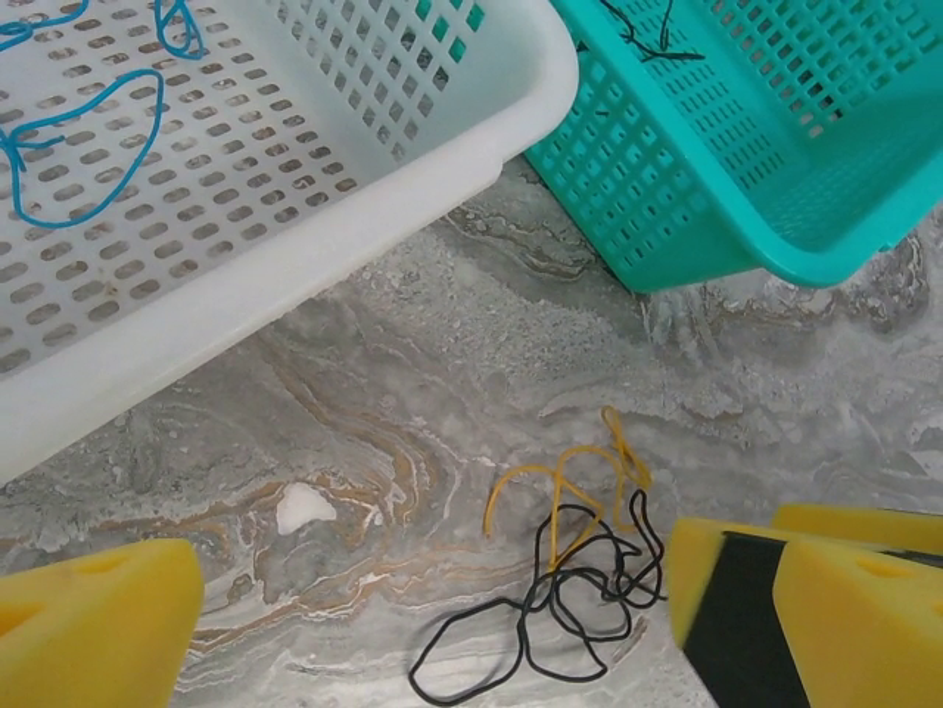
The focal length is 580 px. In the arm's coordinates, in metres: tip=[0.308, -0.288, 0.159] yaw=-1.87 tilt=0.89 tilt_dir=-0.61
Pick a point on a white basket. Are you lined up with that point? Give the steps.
White basket: at (335, 124)
Spot straight below the gripper: (354, 582)
Error right in the image ≈ -0.028 m
Error up in the image ≈ 0.195 m
Image right, in the arm's axes = (cos(yaw), sin(yaw)) = (cos(-1.87), sin(-1.87)) = (-0.295, -0.956)
Image up, in the arm's axes = (-sin(yaw), cos(yaw)) = (0.956, -0.295)
Move = error right × image right + error up × image up = -0.028 × (-0.295, -0.956) + 0.195 × (0.956, -0.295) = (0.195, -0.031) m
New position = tip + move = (0.308, -0.288) + (0.195, -0.031) = (0.503, -0.319) m
Length of the move = √(0.195² + (-0.031)²) = 0.197 m
Lined up (within 0.02 m)? 0.197 ≥ 0.02, so no
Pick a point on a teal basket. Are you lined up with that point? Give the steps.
Teal basket: at (784, 154)
Spot straight below the gripper: (354, 582)
Error right in the image ≈ 0.258 m
Error up in the image ≈ 0.265 m
Image right, in the arm's axes = (cos(yaw), sin(yaw)) = (cos(-1.87), sin(-1.87)) = (-0.295, -0.956)
Image up, in the arm's axes = (-sin(yaw), cos(yaw)) = (0.956, -0.295)
Move = error right × image right + error up × image up = 0.258 × (-0.295, -0.956) + 0.265 × (0.956, -0.295) = (0.177, -0.325) m
New position = tip + move = (0.308, -0.288) + (0.177, -0.325) = (0.485, -0.613) m
Length of the move = √(0.177² + (-0.325)²) = 0.370 m
Lined up (within 0.02 m)? 0.370 ≥ 0.02, so no
